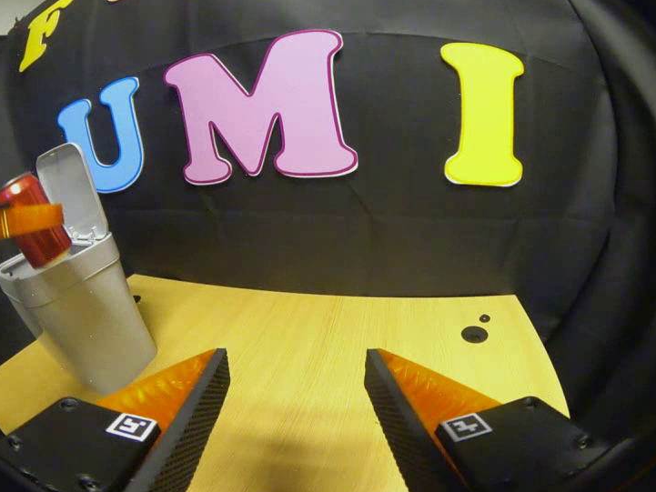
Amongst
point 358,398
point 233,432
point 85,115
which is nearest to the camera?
point 233,432

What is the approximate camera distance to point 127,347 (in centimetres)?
42.6

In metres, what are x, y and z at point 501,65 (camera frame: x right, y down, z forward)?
(0.349, -0.378, 0.376)

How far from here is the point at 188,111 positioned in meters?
0.48

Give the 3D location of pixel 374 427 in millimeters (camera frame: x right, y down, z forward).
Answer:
(77, 293, 340)

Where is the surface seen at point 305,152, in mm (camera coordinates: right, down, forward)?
(-38, -193, 506)

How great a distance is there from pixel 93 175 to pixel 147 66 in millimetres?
370

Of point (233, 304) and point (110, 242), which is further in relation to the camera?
point (233, 304)

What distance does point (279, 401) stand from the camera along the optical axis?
395 millimetres

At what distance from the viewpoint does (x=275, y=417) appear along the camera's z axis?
14.28 inches

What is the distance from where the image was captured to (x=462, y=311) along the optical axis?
592mm

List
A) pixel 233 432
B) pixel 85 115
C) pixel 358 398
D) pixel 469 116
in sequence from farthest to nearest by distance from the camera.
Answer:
pixel 85 115 → pixel 469 116 → pixel 358 398 → pixel 233 432

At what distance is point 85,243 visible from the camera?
0.41m

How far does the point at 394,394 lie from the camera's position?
0.10 meters

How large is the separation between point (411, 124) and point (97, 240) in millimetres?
613

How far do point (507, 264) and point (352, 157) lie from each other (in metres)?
0.43

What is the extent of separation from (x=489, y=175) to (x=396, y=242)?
24.6cm

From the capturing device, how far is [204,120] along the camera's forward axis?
0.49 m

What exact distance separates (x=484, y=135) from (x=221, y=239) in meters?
0.61

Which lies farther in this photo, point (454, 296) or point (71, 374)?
point (454, 296)

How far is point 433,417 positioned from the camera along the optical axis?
8.3 cm

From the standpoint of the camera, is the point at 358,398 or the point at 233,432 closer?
the point at 233,432

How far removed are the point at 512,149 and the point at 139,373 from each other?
88.6cm
